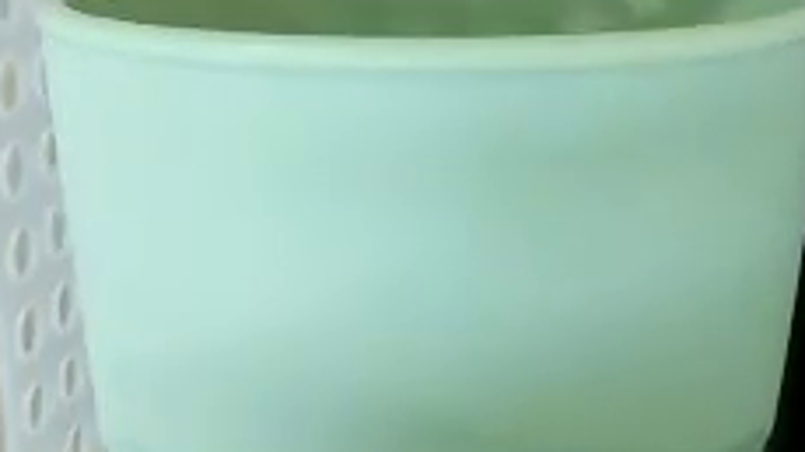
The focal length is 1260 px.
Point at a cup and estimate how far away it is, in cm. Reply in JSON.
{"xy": [442, 222], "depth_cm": 9.2}
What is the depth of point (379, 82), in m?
0.089
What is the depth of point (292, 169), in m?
0.093
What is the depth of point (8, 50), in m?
0.174
